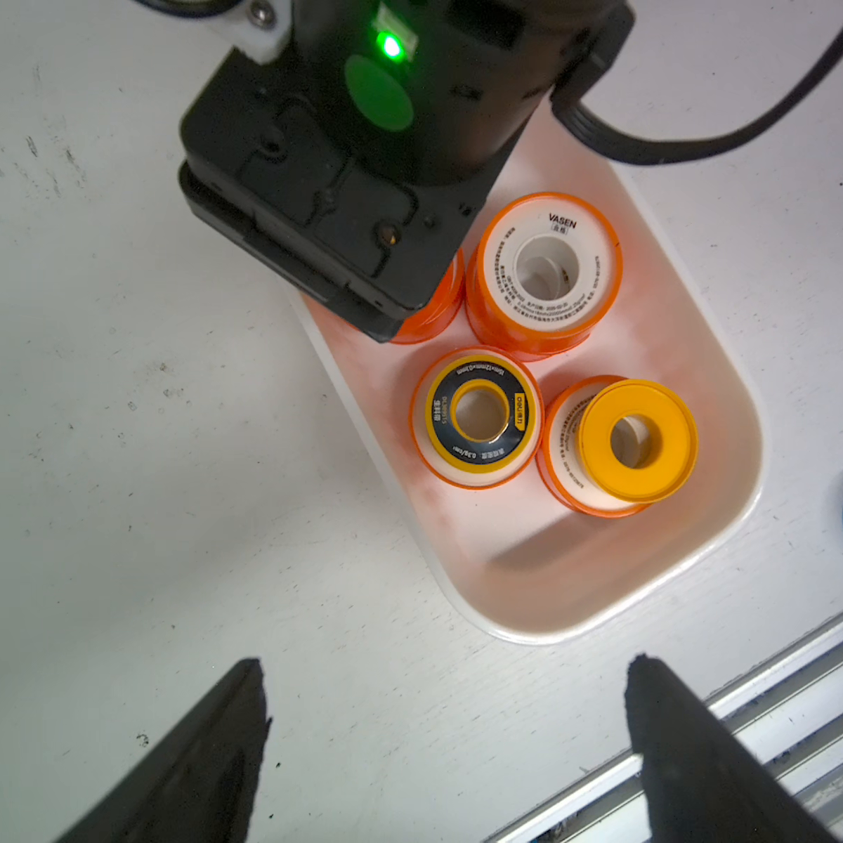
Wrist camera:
### If the photo were mistakenly rotated 180 degrees and then flipped top-to-bottom, which side of centre would the yellow spool near (636, 405) be on, right or left?
Left

### Would a small rightward step of the gripper, as seen by the wrist camera, shrink its side-to-side gap to the yellow spool near (636, 405)?
Yes

